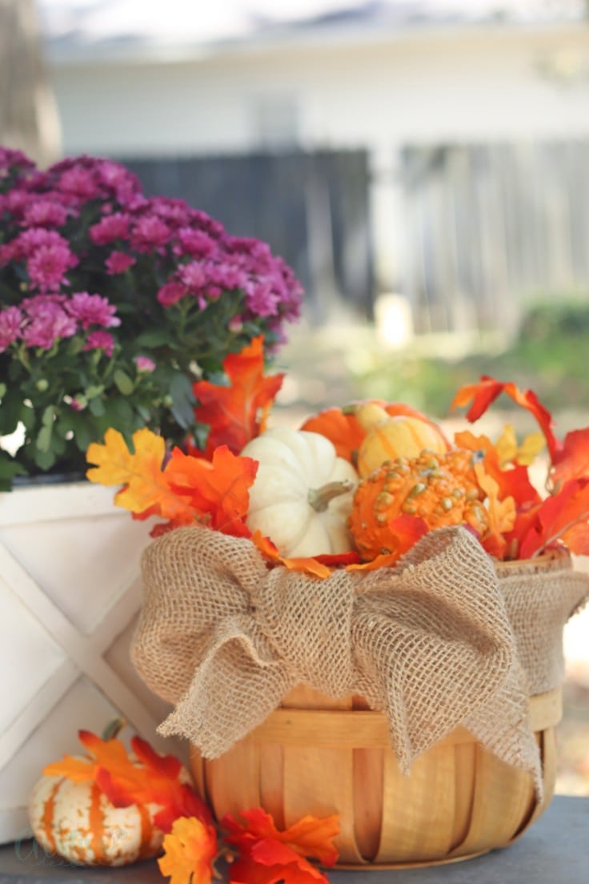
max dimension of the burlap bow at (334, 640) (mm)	251
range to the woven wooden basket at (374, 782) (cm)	119
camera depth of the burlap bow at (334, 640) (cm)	115
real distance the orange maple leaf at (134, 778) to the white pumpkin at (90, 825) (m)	0.05
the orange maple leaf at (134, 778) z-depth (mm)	1259
